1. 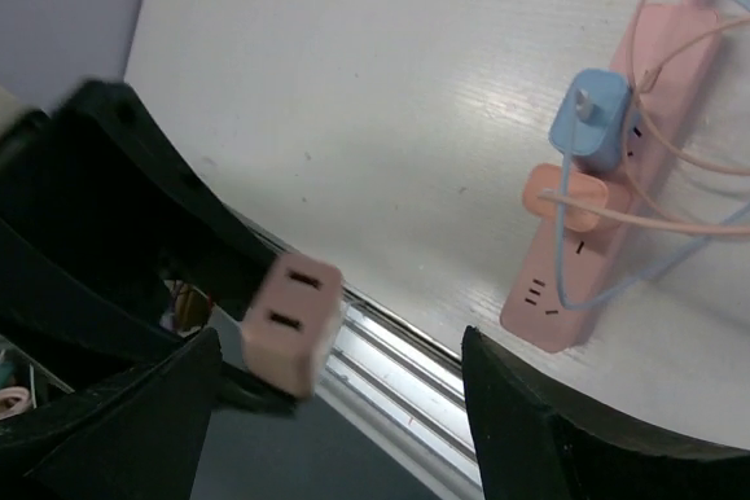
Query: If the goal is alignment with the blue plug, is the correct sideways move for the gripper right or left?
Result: right
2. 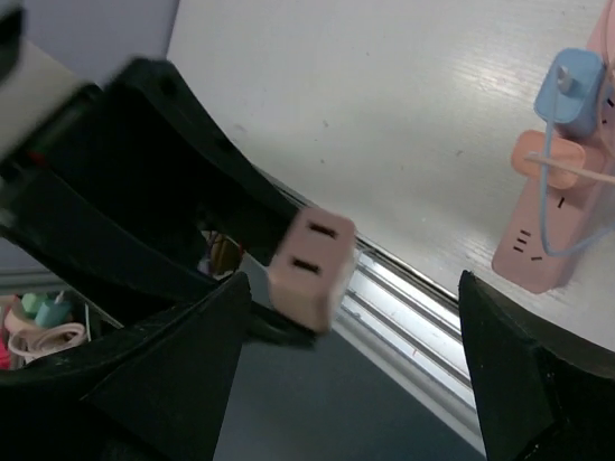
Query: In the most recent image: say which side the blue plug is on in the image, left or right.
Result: right
